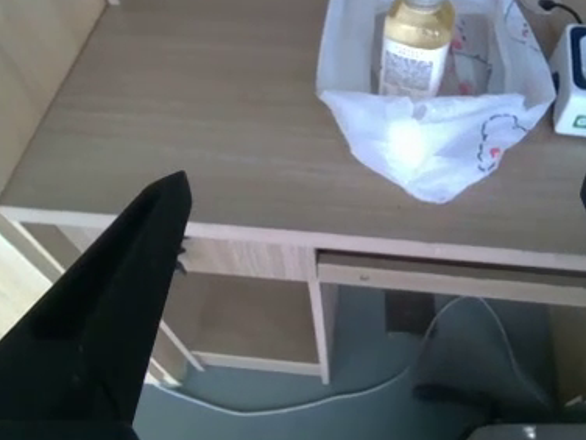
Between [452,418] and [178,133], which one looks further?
[452,418]

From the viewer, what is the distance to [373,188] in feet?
1.737

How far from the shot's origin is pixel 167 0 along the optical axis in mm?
720

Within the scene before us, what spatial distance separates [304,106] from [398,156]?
7.25 inches

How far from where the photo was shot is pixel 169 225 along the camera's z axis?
12.1 centimetres

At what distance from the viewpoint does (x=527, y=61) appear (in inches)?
20.83

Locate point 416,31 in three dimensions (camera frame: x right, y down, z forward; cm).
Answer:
(11.1, -16.8, 45.1)

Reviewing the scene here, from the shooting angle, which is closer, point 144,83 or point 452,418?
point 144,83

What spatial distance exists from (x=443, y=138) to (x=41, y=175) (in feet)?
1.353

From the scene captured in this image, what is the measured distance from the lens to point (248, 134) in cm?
57.9

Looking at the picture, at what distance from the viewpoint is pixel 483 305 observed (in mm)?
1198

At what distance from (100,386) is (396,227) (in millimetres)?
435

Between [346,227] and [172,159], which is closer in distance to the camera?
[346,227]

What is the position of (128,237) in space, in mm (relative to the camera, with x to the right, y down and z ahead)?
(-32, 4, 106)

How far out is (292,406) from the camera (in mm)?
1119

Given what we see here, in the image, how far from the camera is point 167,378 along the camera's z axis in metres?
1.110

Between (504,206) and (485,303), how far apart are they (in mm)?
762

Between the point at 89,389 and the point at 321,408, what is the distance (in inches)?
43.05

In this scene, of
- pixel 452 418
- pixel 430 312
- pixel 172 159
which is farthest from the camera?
pixel 430 312

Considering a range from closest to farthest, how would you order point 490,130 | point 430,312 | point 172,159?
1. point 490,130
2. point 172,159
3. point 430,312

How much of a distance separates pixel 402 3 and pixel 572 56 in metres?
0.220

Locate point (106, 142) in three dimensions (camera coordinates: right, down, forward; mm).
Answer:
(-202, -85, 584)

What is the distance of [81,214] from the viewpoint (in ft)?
1.753
